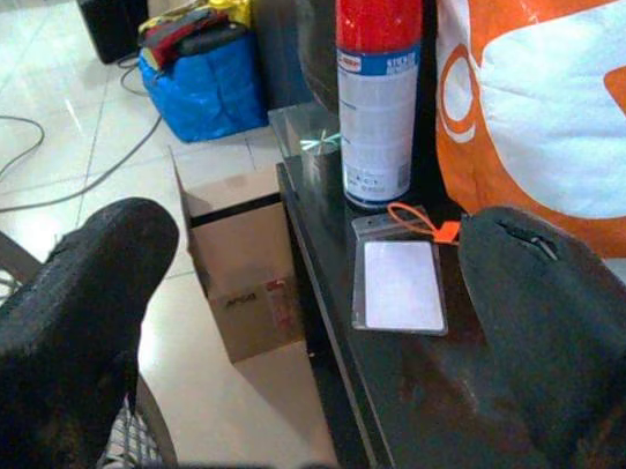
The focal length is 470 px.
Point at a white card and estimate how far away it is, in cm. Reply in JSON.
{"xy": [402, 287], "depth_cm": 34.1}
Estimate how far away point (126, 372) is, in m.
0.078
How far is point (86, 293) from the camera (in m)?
0.067
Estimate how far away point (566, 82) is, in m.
0.235
